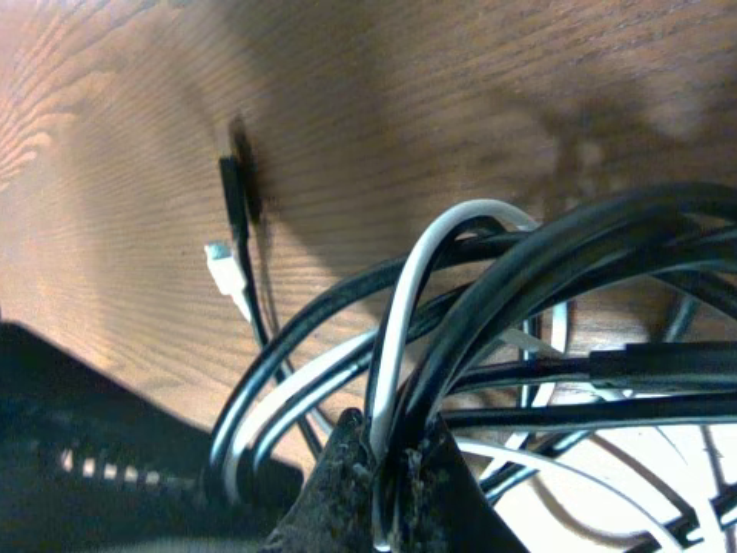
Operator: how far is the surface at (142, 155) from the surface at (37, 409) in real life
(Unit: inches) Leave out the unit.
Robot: 8.5
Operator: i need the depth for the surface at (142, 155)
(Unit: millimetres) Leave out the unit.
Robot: 277
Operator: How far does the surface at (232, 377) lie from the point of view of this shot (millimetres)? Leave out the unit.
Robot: 244
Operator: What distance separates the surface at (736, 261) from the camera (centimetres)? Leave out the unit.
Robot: 8.0
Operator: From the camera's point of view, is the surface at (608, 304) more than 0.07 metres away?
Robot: yes
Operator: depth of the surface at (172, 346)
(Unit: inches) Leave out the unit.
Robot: 11.6
